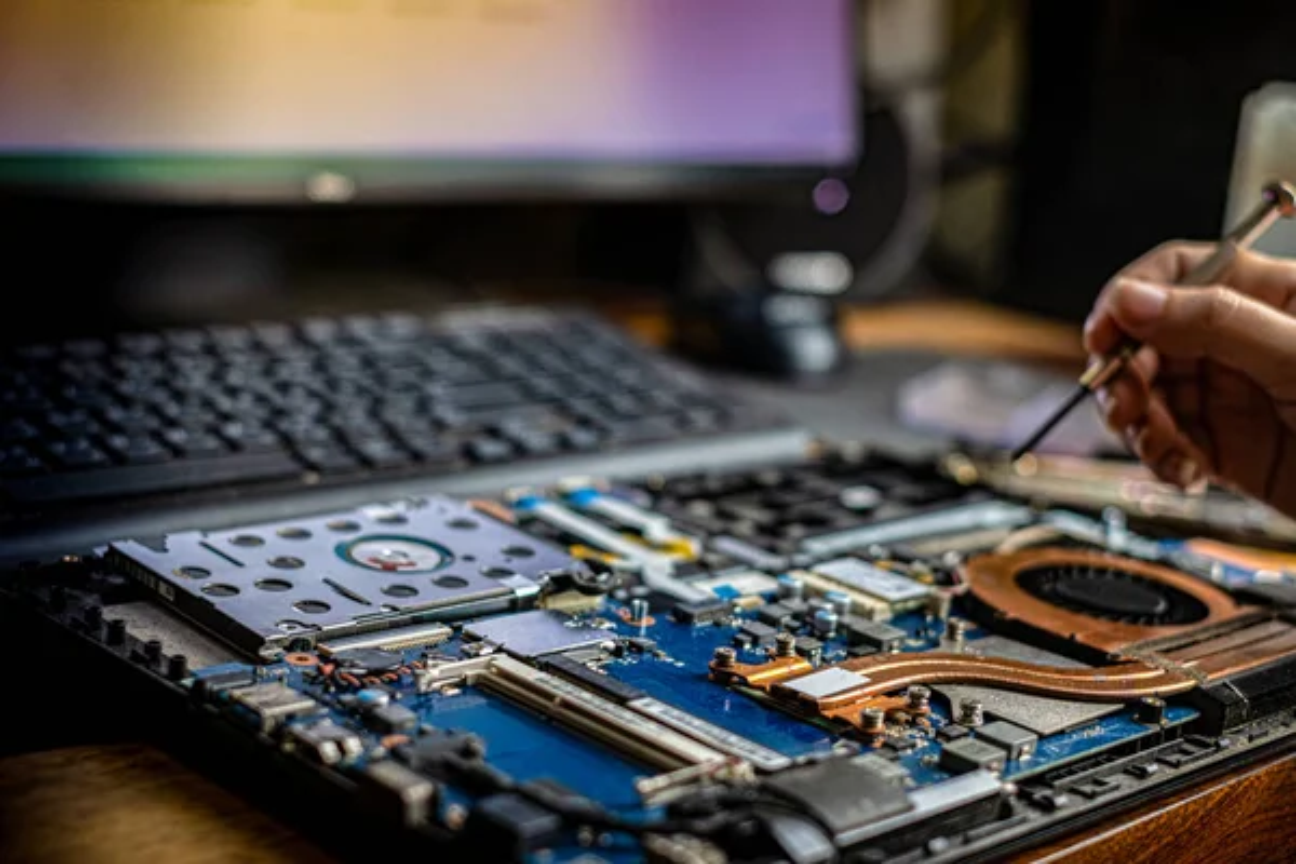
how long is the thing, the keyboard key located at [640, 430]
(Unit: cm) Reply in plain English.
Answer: My estimate is 2.0 cm.
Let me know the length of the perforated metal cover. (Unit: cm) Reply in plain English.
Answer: Maybe 10.0 cm.
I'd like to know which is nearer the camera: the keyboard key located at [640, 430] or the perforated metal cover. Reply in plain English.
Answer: The perforated metal cover.
